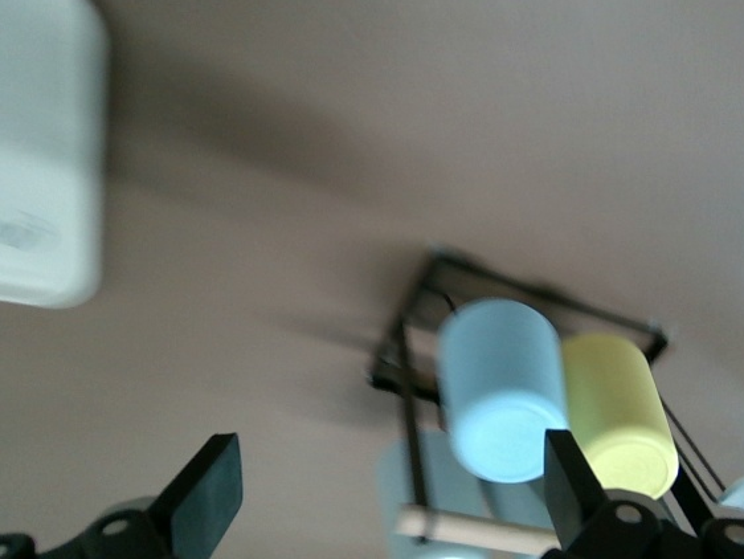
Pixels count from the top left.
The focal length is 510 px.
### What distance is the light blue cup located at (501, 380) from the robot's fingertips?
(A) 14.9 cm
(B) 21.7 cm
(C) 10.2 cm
C

